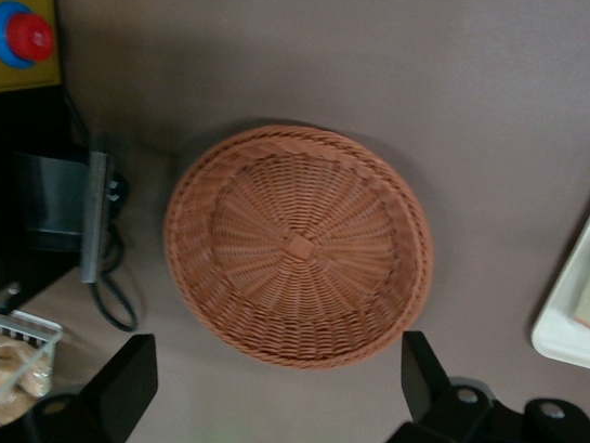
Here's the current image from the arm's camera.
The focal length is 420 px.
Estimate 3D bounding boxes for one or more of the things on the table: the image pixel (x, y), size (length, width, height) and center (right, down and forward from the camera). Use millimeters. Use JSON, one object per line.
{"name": "brown wicker basket", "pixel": [300, 247], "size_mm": [284, 279, 60], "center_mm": [4, 31, 480]}

